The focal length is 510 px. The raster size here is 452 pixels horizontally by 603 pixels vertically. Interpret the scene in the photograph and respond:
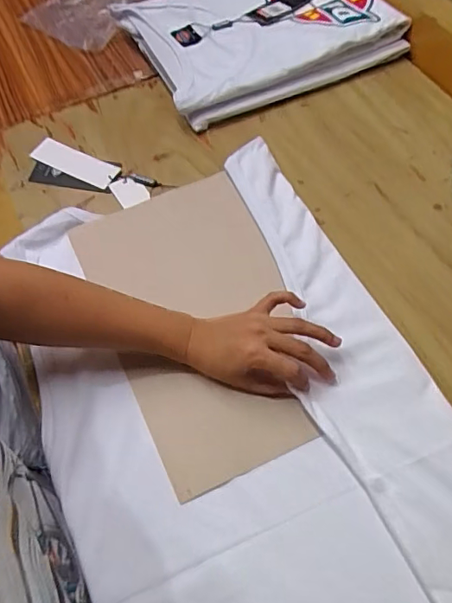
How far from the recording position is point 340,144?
63.9 centimetres

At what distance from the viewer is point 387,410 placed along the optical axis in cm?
46.0

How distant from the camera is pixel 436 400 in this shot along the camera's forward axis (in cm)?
46.8

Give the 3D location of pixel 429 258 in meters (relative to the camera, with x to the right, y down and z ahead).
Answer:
(0.216, -0.046, 0.560)

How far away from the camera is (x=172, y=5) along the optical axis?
78.5 centimetres

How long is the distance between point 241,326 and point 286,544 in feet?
0.593

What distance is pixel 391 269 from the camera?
1.830 feet

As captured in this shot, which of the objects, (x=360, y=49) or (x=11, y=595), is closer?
(x=11, y=595)

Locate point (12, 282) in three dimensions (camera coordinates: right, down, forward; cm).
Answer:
(-17.5, -1.5, 40.9)

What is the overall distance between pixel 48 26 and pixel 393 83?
0.554 m

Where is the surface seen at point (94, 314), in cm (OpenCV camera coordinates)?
(-11.6, 1.2, 44.5)

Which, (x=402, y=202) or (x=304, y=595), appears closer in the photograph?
(x=304, y=595)

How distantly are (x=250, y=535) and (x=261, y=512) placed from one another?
0.020 m

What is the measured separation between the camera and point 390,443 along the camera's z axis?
0.446m

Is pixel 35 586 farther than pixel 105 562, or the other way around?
pixel 105 562

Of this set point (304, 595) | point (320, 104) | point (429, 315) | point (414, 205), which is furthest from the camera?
point (320, 104)

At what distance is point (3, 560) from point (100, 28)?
785mm

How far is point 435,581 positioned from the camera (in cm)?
38.9

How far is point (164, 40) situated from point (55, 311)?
1.593ft

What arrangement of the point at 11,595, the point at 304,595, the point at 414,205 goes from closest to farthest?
the point at 11,595, the point at 304,595, the point at 414,205

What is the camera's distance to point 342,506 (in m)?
0.425

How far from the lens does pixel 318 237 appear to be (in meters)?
0.565

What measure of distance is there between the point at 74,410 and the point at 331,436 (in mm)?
232
